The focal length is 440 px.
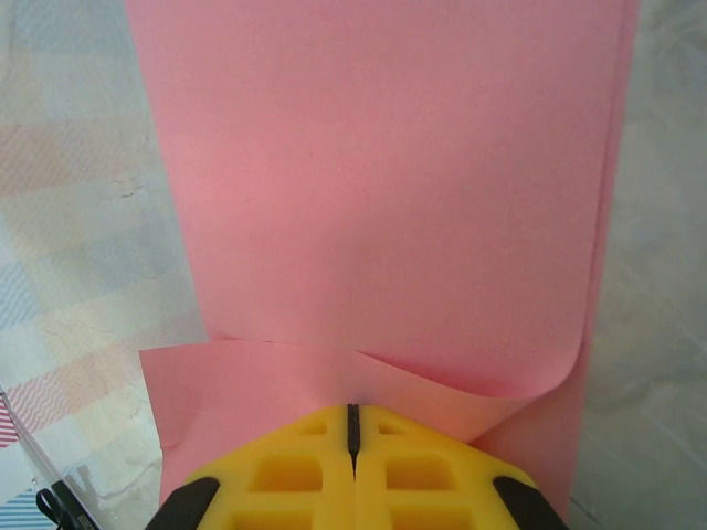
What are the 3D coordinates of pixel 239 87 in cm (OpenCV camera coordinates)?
(-2.1, -3.5, 8.4)

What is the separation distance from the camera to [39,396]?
1.246ft

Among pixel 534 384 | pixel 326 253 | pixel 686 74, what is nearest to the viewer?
pixel 686 74

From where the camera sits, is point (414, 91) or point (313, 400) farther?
point (313, 400)

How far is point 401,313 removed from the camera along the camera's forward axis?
7.7cm

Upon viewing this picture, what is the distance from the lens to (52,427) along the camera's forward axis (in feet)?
1.275

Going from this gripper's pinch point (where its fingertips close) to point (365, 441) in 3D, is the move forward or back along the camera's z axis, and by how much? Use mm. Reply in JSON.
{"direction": "back", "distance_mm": 19}

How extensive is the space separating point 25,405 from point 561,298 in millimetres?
565

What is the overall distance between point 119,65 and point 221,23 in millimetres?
45

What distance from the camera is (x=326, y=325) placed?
91mm

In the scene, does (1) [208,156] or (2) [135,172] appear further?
(2) [135,172]

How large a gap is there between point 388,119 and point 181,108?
0.057m

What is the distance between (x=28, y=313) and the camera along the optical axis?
29.2 cm

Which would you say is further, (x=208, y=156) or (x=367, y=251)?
(x=208, y=156)

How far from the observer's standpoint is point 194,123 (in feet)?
0.321

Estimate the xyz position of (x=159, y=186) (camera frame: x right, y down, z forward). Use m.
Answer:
(-0.051, -0.022, 0.118)

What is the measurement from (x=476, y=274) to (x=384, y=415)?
0.036 metres

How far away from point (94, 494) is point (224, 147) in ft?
1.282

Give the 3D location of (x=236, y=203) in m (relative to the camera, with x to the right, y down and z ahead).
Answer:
(-0.025, -0.014, 0.098)

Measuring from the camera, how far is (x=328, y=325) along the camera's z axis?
0.090m

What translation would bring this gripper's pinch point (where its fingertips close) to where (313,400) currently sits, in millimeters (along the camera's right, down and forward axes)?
(-10, -4, 8)

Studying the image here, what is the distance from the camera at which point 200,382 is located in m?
0.127

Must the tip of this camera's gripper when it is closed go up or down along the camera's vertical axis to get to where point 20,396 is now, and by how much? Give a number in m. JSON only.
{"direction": "down", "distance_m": 0.106}

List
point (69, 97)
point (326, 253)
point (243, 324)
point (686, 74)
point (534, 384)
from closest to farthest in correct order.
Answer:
point (686, 74)
point (534, 384)
point (326, 253)
point (243, 324)
point (69, 97)

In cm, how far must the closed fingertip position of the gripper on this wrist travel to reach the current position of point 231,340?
4.2

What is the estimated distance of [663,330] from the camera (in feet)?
0.167
